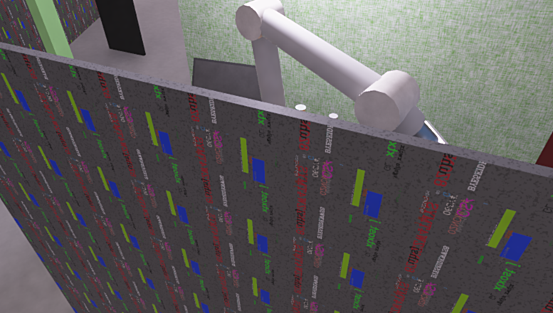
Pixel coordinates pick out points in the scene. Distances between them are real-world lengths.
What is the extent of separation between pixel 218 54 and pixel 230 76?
397mm

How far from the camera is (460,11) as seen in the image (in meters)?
1.275

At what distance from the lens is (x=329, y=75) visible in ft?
2.365

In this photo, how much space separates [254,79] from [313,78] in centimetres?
33.8

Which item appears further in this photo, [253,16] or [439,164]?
[253,16]

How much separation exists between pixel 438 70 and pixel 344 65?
886 millimetres

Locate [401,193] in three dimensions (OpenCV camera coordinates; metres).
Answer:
(0.172, 0.051, 0.518)

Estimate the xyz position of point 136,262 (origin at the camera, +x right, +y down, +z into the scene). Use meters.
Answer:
(-0.389, 0.293, 1.043)

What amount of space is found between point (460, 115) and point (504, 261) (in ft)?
3.627

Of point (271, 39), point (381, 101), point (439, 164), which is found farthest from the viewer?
point (271, 39)

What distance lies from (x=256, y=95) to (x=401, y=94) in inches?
35.20

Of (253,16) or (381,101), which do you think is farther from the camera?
(253,16)

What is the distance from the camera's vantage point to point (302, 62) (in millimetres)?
788

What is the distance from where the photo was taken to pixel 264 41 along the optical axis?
912 mm

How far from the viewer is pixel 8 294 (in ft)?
5.996

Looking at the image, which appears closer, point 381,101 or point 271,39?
point 381,101

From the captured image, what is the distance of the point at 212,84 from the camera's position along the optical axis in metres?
1.500

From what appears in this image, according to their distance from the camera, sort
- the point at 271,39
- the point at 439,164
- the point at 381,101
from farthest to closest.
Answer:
the point at 271,39
the point at 381,101
the point at 439,164

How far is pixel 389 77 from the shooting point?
25.55 inches

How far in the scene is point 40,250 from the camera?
52.94 inches

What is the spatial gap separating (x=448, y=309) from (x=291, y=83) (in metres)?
1.282

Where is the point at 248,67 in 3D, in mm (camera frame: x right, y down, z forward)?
(-107, -343, 1446)

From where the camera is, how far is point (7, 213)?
224.2cm
